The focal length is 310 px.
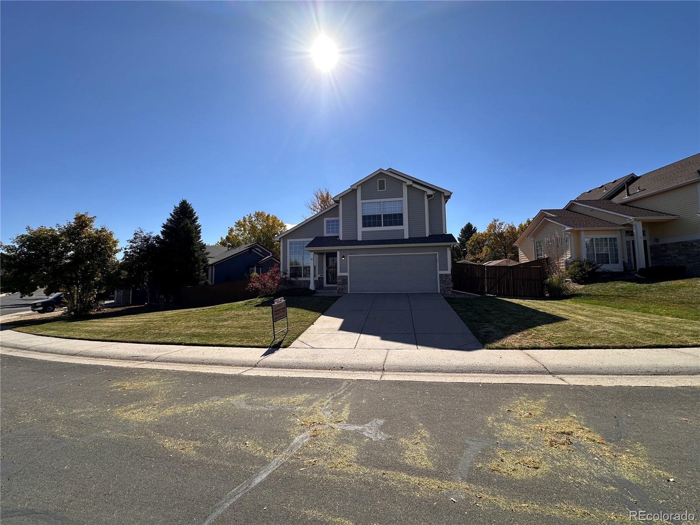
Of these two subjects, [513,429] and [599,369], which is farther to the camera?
[599,369]

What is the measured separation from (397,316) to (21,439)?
9.59 m

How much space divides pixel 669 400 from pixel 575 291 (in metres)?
14.5

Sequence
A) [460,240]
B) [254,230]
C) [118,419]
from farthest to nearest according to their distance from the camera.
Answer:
[460,240], [254,230], [118,419]

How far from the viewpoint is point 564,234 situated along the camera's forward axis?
70.2ft

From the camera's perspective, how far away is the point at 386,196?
18484mm

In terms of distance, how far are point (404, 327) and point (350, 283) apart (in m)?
7.74

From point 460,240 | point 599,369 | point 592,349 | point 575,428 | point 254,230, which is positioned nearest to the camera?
point 575,428

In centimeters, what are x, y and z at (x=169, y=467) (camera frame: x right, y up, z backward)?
(-192, -218, -329)

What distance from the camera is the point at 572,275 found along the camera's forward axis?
19.1 m

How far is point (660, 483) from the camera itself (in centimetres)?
279

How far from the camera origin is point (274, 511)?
2600mm

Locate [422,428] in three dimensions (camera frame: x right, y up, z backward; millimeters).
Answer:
(922, -2120, -3934)

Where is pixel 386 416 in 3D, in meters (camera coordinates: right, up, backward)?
(0.51, -2.15, -4.32)

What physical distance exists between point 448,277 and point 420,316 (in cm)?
590

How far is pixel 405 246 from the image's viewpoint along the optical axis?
55.7 feet

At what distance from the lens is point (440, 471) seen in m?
3.06

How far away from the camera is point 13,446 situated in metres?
3.88

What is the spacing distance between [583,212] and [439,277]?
54.0ft

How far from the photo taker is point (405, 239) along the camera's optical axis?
687 inches

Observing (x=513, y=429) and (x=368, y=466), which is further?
(x=513, y=429)

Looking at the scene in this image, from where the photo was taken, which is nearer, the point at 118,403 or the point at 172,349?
the point at 118,403

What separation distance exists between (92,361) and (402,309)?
9.94 m
